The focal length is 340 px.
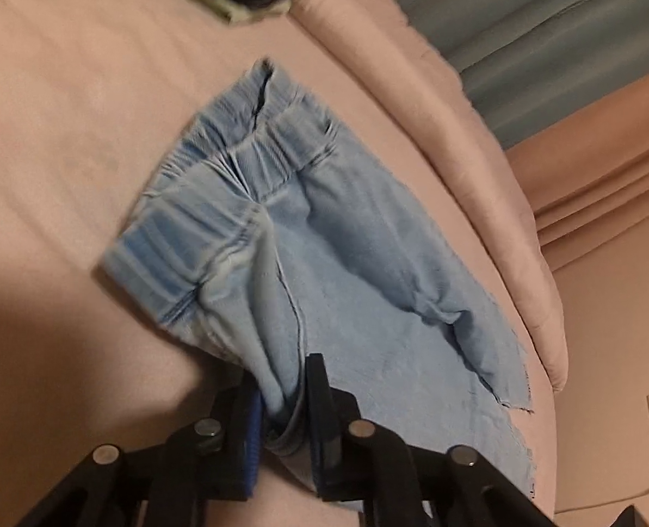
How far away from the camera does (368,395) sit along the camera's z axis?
16.9 centimetres

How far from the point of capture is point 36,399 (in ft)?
0.240

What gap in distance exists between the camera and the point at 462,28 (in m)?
0.972

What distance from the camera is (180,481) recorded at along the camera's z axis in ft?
0.190

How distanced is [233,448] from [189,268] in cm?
6.6

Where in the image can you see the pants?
[342,305]

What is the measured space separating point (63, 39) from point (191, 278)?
0.168 m

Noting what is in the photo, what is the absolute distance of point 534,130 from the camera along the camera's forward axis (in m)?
1.199

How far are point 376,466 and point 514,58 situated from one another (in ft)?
4.895

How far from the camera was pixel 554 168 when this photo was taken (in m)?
1.308

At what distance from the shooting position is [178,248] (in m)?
0.115

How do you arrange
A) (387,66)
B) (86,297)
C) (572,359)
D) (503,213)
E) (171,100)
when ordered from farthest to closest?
(572,359) > (503,213) > (387,66) > (171,100) > (86,297)

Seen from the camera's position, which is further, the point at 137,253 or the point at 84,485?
the point at 137,253

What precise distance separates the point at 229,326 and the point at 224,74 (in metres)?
0.190

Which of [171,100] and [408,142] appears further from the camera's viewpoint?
[408,142]

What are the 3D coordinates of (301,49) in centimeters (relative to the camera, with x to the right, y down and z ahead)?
(-2.1, -25.9, 34.7)

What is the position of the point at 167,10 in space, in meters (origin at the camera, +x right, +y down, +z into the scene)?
(-0.115, -0.206, 0.190)

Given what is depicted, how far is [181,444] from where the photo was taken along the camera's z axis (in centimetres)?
7.0
